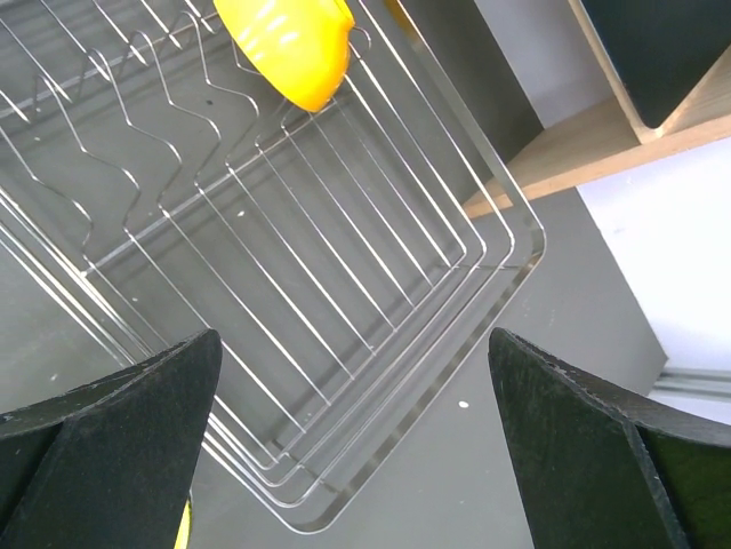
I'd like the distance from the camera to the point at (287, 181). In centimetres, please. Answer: 39.9 centimetres
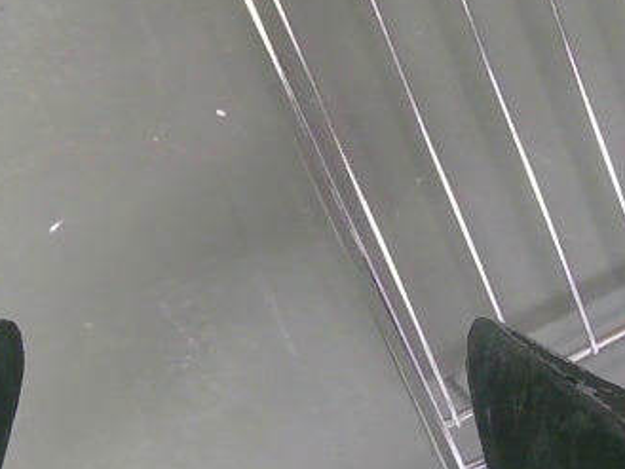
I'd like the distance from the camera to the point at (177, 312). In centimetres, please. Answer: 27.4 centimetres
